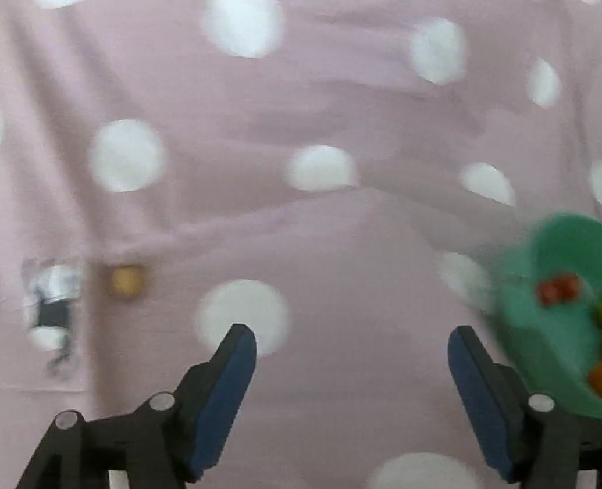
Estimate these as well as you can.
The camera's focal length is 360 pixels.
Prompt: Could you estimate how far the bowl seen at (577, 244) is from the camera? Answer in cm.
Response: 26.3 centimetres

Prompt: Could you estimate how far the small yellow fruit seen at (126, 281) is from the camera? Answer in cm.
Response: 26.3 centimetres

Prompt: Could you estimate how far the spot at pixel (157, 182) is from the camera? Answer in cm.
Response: 29.6 centimetres

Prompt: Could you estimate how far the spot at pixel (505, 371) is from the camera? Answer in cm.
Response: 8.0 centimetres

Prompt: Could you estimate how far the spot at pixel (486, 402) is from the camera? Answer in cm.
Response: 7.4 centimetres

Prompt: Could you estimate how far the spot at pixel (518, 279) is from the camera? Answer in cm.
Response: 20.1 centimetres

